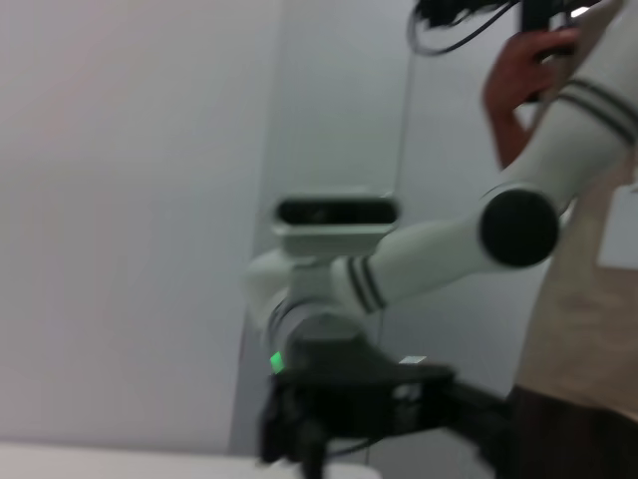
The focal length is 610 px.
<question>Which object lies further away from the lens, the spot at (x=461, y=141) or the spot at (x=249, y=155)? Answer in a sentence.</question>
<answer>Between the spot at (x=461, y=141) and the spot at (x=249, y=155), the one lying at greater depth is the spot at (x=461, y=141).</answer>
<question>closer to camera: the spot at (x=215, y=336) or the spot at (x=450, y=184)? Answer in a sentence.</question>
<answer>Between the spot at (x=215, y=336) and the spot at (x=450, y=184), the one more in the foreground is the spot at (x=215, y=336).</answer>
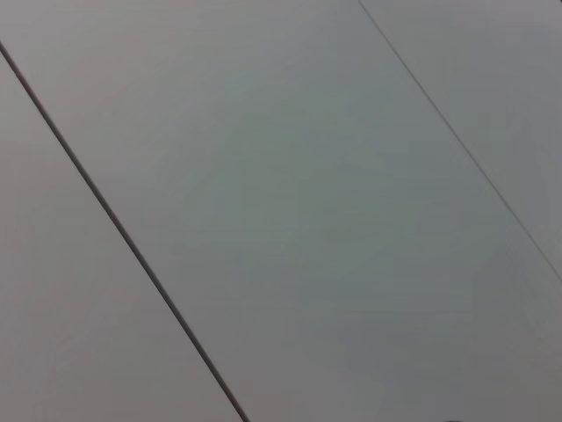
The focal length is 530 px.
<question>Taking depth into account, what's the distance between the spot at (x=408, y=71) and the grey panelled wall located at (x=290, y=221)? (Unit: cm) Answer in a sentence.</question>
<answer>distance from the spot at (x=408, y=71) to the grey panelled wall located at (x=290, y=221) is roughly 24.2 cm</answer>
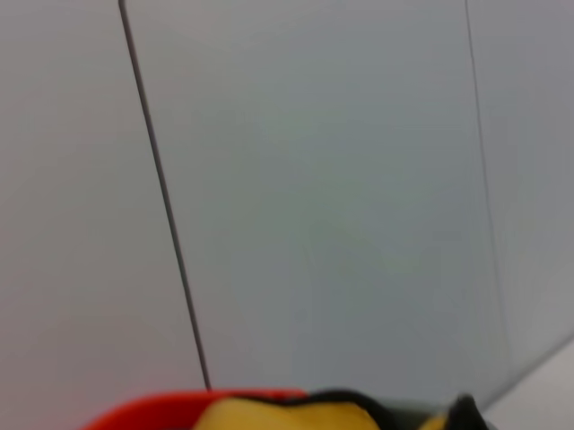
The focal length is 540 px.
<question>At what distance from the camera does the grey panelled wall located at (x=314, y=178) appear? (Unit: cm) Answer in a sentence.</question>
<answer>From where the picture was taken, the grey panelled wall located at (x=314, y=178) is about 43.6 cm away.</answer>
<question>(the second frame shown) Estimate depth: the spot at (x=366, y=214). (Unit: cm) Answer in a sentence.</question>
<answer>The depth of the spot at (x=366, y=214) is 47.6 cm.</answer>
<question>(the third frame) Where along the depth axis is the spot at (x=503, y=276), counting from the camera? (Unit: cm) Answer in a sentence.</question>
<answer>The spot at (x=503, y=276) has a depth from the camera of 62.3 cm.</answer>
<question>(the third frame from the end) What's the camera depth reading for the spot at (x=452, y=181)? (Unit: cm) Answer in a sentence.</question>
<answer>The camera is separated from the spot at (x=452, y=181) by 115.4 cm.</answer>
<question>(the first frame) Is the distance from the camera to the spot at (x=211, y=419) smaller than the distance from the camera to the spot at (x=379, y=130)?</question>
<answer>Yes.</answer>
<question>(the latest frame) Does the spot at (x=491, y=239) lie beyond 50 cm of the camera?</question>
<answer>Yes.</answer>
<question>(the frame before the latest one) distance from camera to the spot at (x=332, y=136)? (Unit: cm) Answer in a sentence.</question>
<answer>The spot at (x=332, y=136) sits 49.0 cm from the camera.</answer>
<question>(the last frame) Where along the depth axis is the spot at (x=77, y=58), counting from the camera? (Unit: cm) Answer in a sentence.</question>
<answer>The depth of the spot at (x=77, y=58) is 31.8 cm.</answer>
